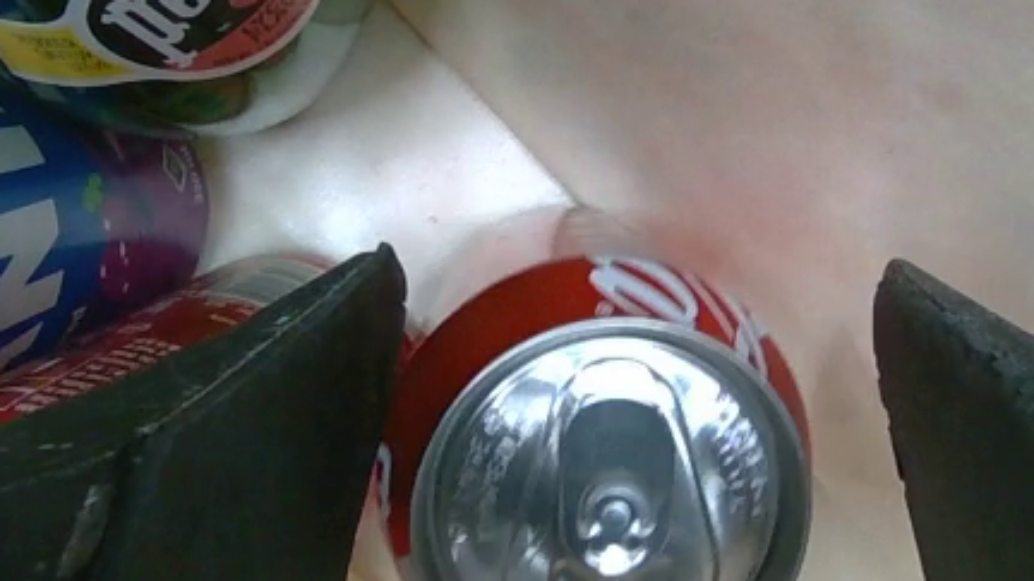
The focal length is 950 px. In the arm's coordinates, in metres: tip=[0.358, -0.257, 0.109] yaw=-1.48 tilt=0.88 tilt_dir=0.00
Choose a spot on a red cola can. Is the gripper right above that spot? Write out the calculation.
Red cola can: pixel (596, 464)
Going straight down, the gripper lands at: (633, 284)
Gap right in the image ≈ -0.008 m
Gap up in the image ≈ -0.019 m
Image right, in the arm's axes = (cos(yaw), sin(yaw)) = (cos(-1.48), sin(-1.48)) = (0.091, -0.996)
Image up, in the arm's axes = (-sin(yaw), cos(yaw)) = (0.996, 0.091)
Move = gap right × image right + gap up × image up = -0.008 × (0.091, -0.996) + (-0.019) × (0.996, 0.091) = (-0.020, 0.006) m
Target = tip + move = (0.358, -0.257) + (-0.020, 0.006) = (0.338, -0.251) m
Distance to move = √((-0.020)² + 0.006²) = 0.021 m
Lined up (within 0.02 m)? 0.021 ≥ 0.02, so no
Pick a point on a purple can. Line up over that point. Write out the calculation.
Purple can: pixel (41, 224)
Going straight down, the gripper lands at: (633, 284)
Gap right in the image ≈ -0.093 m
Gap up in the image ≈ 0.009 m
Image right, in the arm's axes = (cos(yaw), sin(yaw)) = (cos(-1.48), sin(-1.48)) = (0.091, -0.996)
Image up, in the arm's axes = (-sin(yaw), cos(yaw)) = (0.996, 0.091)
Move = gap right × image right + gap up × image up = -0.093 × (0.091, -0.996) + 0.009 × (0.996, 0.091) = (0.001, 0.093) m
Target = tip + move = (0.358, -0.257) + (0.001, 0.093) = (0.359, -0.164) m
Distance to move = √(0.001² + 0.093²) = 0.093 m
Already lined up (within 0.02 m)? 0.093 ≥ 0.02, so no
